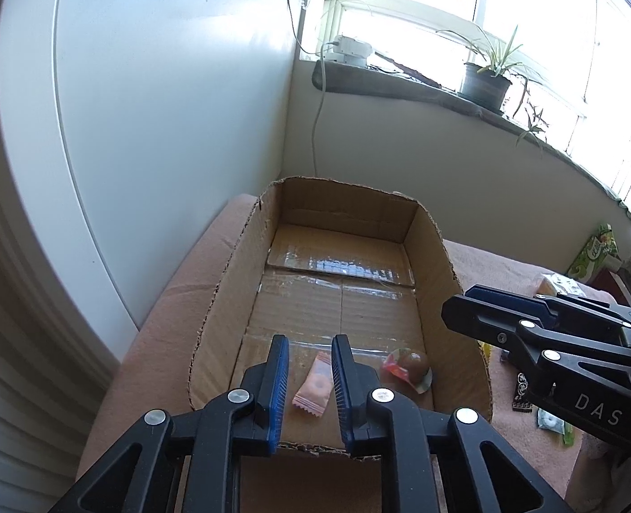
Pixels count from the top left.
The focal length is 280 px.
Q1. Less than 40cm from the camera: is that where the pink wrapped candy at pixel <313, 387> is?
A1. yes

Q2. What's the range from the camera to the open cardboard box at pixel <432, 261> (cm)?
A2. Roughly 25.0cm from the viewpoint.

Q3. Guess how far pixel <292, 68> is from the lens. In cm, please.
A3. 56.4cm, roughly.

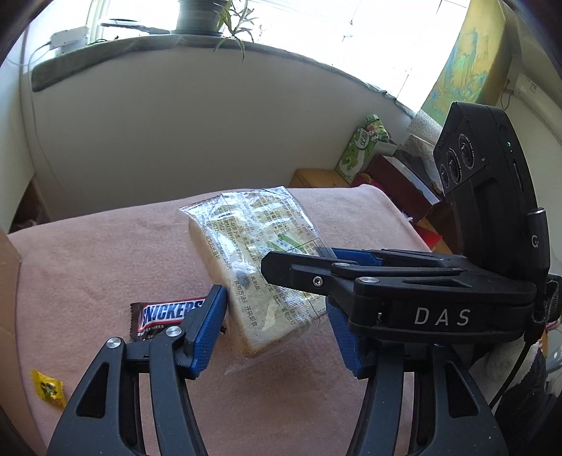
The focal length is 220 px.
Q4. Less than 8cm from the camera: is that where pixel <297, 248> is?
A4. no

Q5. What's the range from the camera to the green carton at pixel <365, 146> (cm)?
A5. Roughly 78.8cm from the viewpoint.

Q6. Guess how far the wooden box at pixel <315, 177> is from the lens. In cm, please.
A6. 86.2cm, roughly.

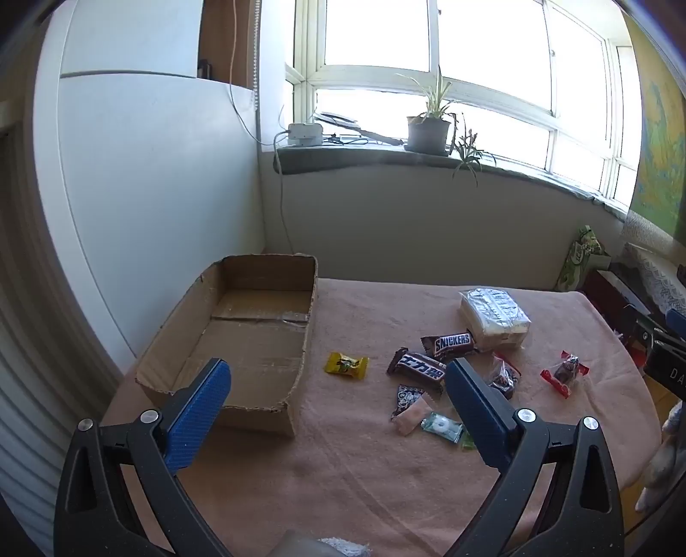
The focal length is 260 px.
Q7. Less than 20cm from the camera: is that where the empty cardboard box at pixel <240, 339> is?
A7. no

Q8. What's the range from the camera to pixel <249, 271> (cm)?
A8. Roughly 41.4cm from the viewpoint.

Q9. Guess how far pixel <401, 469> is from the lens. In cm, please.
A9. 19.3cm, roughly.

